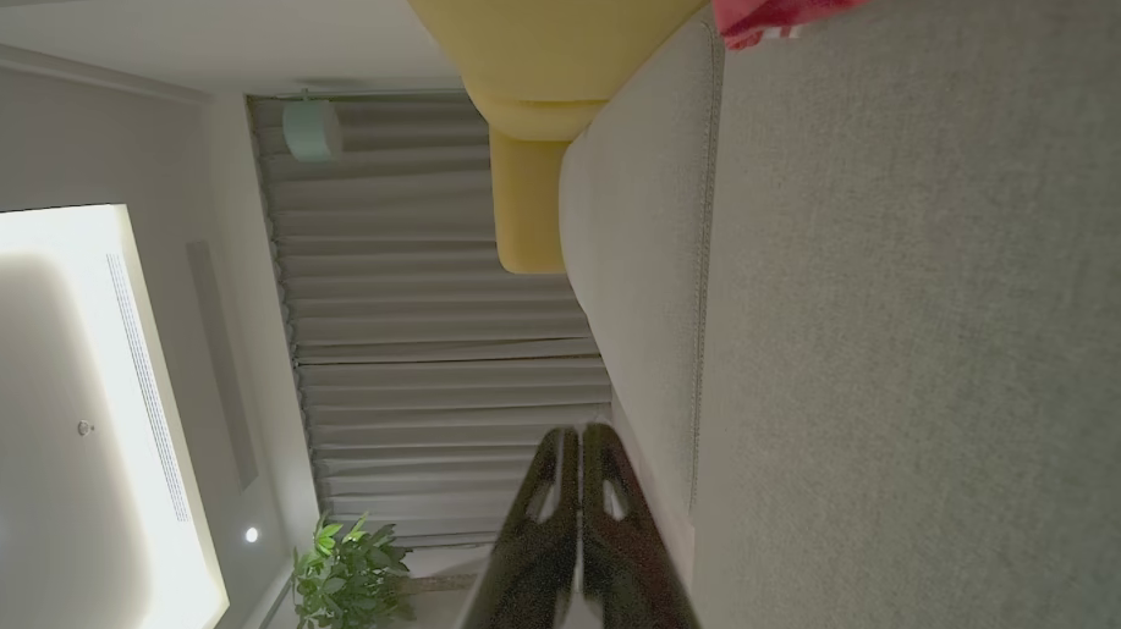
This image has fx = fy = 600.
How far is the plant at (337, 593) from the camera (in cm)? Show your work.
Physical size ~ 55.5 cm
Opposite edges: (296, 597), (399, 587)
Apparent size = sqrt((399 - 296)**2 + (597 - 587)**2) = 103 px
Distance = focal length * physical size / apparent size = 600 * 55.5 / 103 = 323.3 cm
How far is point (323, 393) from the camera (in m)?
3.817
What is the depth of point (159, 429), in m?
2.934
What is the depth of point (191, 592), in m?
3.220
